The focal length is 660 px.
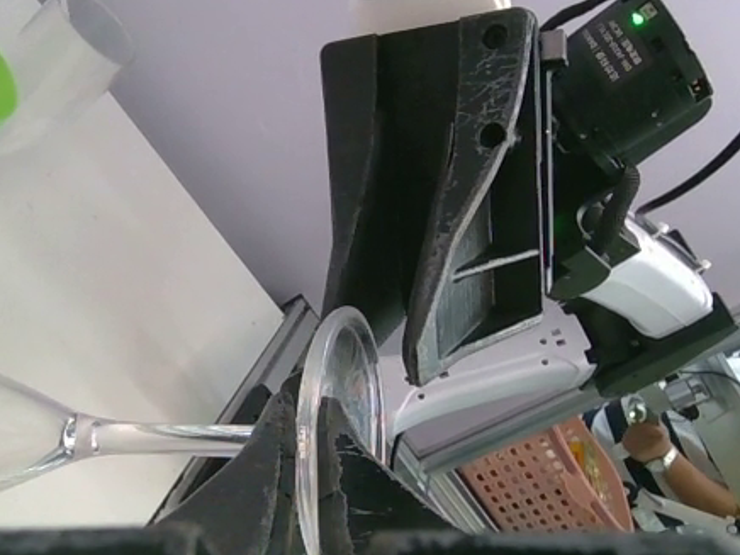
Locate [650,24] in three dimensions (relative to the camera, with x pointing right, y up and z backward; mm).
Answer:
(111, 100, -278)

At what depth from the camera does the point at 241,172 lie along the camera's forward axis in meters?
0.828

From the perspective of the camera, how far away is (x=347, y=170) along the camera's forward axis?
0.214m

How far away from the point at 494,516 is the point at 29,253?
791 mm

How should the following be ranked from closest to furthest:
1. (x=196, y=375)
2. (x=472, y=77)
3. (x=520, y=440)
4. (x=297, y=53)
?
1. (x=472, y=77)
2. (x=196, y=375)
3. (x=297, y=53)
4. (x=520, y=440)

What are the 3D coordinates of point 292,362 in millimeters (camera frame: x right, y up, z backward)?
(-92, -100, -768)

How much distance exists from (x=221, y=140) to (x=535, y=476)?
2.124 ft

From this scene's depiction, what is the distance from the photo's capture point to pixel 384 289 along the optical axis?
8.37 inches

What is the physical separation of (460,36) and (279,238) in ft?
2.137

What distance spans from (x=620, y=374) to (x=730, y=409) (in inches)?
22.42

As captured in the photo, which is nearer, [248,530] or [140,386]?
[248,530]

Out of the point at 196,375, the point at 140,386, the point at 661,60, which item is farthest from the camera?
the point at 196,375

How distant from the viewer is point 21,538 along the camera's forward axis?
1.26 inches

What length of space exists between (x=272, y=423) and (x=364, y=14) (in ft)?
0.578

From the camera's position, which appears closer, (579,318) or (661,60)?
(661,60)

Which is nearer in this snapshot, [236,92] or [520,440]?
[236,92]

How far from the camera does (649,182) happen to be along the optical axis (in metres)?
0.754

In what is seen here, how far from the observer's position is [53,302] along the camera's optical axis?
0.517m

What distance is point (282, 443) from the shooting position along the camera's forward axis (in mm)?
114

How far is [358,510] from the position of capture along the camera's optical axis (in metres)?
0.083

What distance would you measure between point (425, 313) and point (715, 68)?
0.667 metres

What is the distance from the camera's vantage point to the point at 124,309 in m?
0.585

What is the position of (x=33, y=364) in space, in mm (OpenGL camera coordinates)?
(-250, -64, -468)
